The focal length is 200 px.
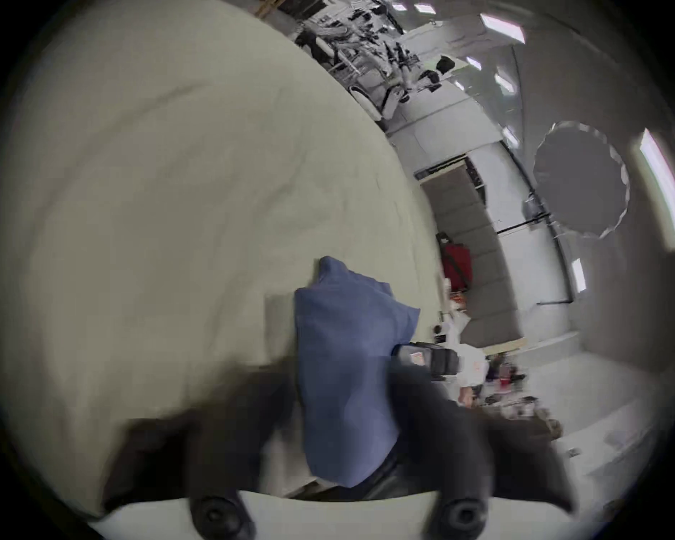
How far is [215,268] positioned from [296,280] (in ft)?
0.228

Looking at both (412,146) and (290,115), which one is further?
(412,146)

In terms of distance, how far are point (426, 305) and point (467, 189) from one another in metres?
0.989

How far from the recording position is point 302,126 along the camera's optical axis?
0.848ft

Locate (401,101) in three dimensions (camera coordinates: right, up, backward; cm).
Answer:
(77.1, 204.9, -184.4)

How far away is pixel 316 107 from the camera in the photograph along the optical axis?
0.328m

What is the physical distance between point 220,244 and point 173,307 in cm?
5.3

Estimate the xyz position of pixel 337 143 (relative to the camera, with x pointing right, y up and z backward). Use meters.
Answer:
(0.000, 0.242, -0.341)

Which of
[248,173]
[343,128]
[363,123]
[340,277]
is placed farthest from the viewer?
[363,123]

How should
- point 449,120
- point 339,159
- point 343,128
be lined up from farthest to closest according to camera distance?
point 449,120, point 343,128, point 339,159

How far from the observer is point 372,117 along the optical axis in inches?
75.25

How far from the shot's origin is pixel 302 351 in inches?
5.62

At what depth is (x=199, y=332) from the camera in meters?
0.097

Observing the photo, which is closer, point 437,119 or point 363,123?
point 363,123

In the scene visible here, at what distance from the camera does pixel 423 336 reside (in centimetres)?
42.6

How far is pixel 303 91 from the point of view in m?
0.313

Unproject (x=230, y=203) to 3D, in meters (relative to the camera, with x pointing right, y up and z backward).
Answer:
(-0.081, 0.050, -0.136)

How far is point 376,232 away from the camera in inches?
13.56

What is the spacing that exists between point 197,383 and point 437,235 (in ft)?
3.737

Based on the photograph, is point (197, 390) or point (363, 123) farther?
point (363, 123)

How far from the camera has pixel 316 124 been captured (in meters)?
0.301

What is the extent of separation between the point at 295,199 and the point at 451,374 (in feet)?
0.967

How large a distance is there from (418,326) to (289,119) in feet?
1.469
